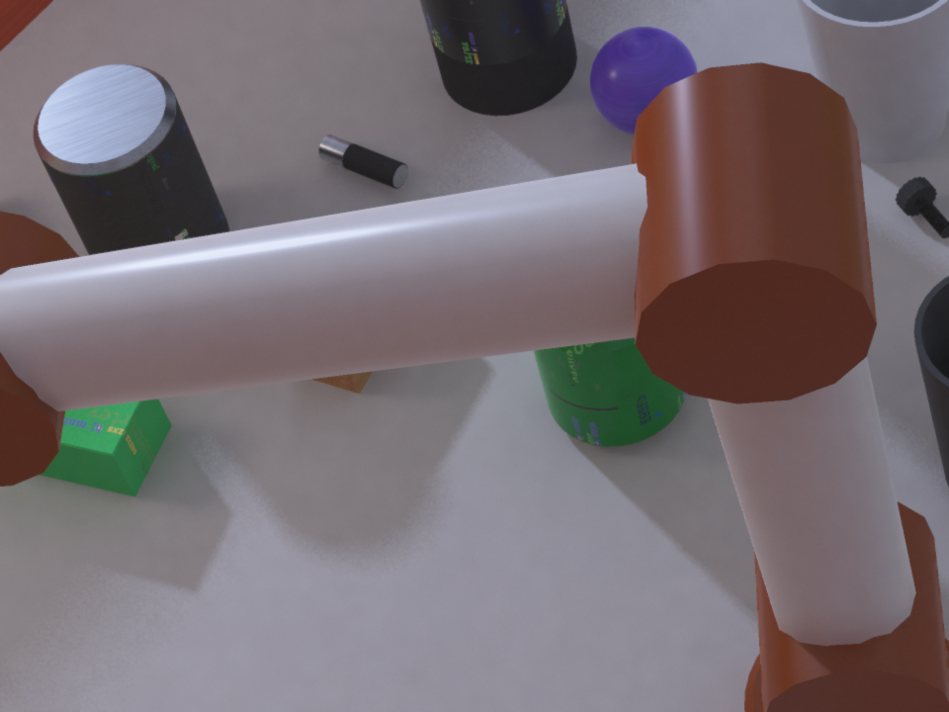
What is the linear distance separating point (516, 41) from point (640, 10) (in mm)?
104

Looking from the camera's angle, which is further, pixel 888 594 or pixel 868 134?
pixel 868 134

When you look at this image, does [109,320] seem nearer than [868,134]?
Yes

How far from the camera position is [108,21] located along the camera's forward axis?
4.399 feet

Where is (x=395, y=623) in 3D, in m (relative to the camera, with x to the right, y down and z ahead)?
(-0.036, 0.124, 1.061)

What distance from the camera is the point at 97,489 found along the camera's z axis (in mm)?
1138

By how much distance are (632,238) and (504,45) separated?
0.51 m

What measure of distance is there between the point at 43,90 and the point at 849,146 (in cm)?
71.1

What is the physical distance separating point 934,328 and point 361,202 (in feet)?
1.16

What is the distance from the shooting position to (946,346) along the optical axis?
1008 millimetres

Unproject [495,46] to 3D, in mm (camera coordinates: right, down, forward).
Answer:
(11, -162, 1196)

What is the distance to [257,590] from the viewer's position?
1.09 metres

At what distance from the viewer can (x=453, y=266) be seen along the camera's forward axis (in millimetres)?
736

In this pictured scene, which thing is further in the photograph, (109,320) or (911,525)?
(911,525)

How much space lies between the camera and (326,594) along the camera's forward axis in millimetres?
1077

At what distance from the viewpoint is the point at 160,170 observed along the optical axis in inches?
44.66

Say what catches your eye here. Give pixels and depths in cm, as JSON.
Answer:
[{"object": "battery", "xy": [363, 161], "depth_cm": 122.0}, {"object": "can", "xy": [126, 160], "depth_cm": 111.9}]

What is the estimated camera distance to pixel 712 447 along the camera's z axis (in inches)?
42.80
